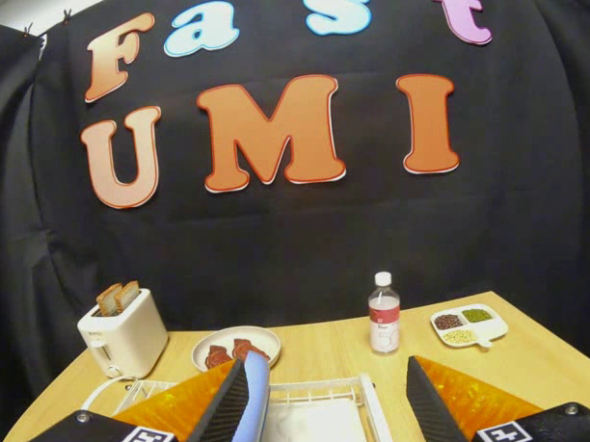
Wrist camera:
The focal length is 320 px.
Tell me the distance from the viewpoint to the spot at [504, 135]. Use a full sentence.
The camera's distance to the spot at [504, 135] comes out to 686 mm.
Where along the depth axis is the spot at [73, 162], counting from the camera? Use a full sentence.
The distance between the lens and the spot at [73, 162] is 764 mm.
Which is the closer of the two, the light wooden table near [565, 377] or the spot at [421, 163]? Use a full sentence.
In the depth comparison of the light wooden table near [565, 377] and the spot at [421, 163], the closer one is the light wooden table near [565, 377].
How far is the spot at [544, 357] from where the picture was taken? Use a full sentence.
The distance between the lens and the spot at [544, 357] is 394 mm.
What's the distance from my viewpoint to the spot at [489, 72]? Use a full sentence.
The depth of the spot at [489, 72] is 653 mm.
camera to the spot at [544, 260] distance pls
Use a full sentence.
The camera is separated from the spot at [544, 260] by 717 mm.
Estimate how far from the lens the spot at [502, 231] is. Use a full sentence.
The camera is separated from the spot at [502, 231] by 737 mm.
